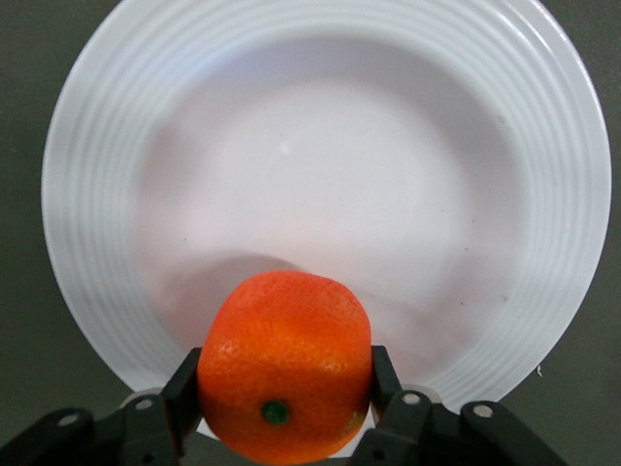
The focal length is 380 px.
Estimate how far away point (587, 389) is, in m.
0.213
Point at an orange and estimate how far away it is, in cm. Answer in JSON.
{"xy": [283, 371], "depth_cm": 11.9}
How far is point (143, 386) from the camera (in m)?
0.165
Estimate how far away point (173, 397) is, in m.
0.119
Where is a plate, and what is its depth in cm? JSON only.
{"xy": [406, 150], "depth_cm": 15.7}
